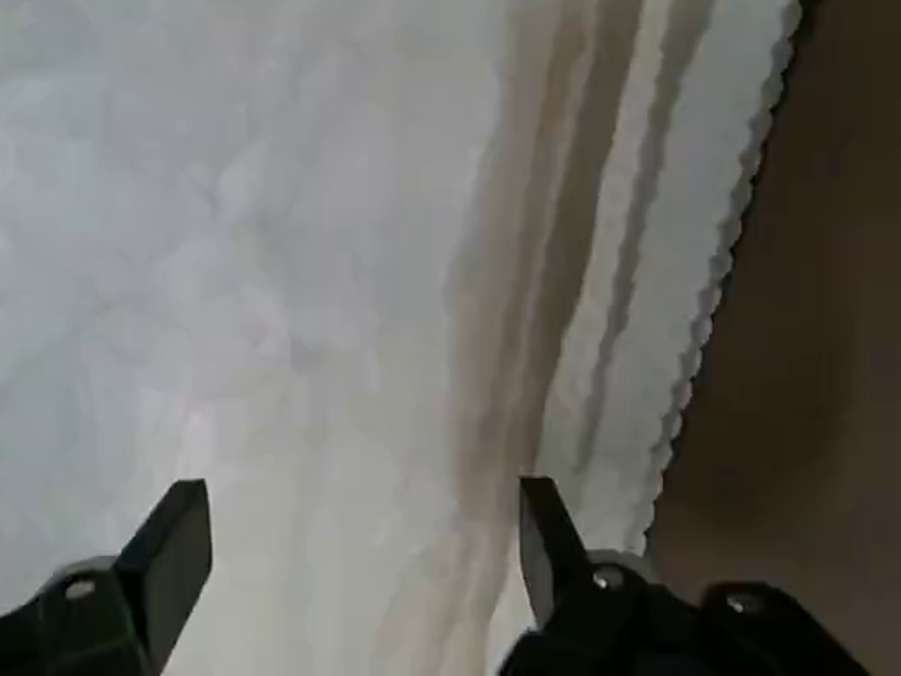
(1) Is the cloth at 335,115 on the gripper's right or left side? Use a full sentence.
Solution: Compared with the jaws, the cloth at 335,115 is off to the left.
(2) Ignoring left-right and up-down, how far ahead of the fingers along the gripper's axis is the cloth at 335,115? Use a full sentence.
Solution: The cloth at 335,115 lies ahead of the gripper tips, along the gripper axis, by 5.5 cm.
